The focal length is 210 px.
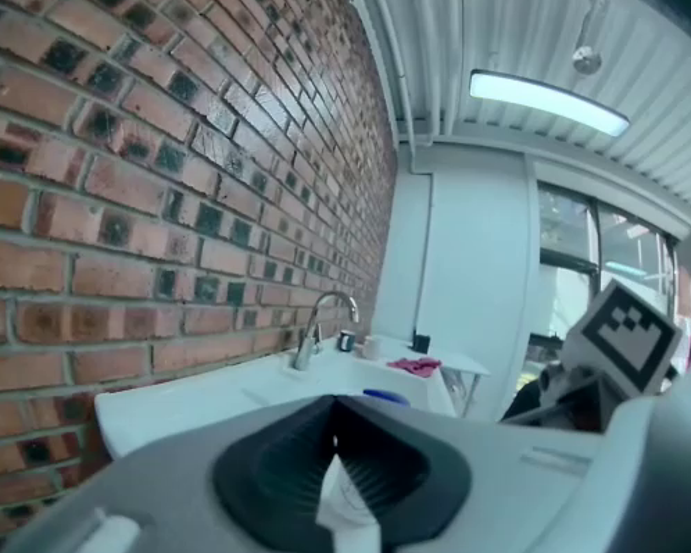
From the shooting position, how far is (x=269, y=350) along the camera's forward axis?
0.528 meters

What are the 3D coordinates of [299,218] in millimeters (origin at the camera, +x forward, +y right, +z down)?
(577, -130, -166)

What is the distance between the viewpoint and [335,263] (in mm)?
866

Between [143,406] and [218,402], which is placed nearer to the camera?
[143,406]

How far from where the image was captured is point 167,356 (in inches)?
10.15

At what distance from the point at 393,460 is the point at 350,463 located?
0.036 metres

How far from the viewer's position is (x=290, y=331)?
62.0cm

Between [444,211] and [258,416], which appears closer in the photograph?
[258,416]

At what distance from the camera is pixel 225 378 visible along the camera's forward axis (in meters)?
0.360

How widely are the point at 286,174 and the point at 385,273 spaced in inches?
60.20

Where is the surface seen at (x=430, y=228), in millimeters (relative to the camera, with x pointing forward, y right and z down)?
(1837, 774, -438)

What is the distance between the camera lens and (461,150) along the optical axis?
1.843 meters

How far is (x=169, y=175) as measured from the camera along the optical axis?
0.765 ft

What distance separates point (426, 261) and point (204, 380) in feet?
5.949

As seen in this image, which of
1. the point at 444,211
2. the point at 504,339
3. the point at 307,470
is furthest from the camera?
the point at 444,211

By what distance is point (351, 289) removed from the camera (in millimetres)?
1141

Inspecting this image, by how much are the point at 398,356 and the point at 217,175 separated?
1161 millimetres

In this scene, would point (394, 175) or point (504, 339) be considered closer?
point (504, 339)

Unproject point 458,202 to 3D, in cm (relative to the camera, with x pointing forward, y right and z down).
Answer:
(179.6, 104.8, -69.4)

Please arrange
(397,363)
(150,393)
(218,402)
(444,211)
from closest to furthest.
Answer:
(150,393), (218,402), (397,363), (444,211)

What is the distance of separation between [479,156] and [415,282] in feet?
4.763

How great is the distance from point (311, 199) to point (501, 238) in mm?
1816

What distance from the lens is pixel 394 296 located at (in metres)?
1.861
